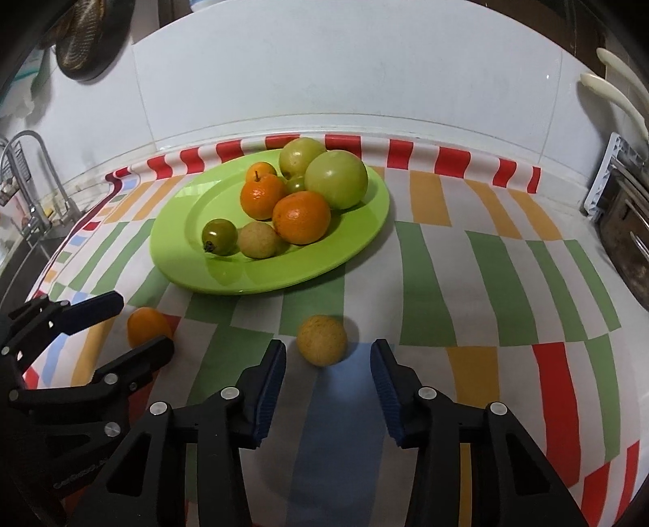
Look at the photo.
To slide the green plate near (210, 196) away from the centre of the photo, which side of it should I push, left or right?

right

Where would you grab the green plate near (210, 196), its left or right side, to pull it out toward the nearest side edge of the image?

left

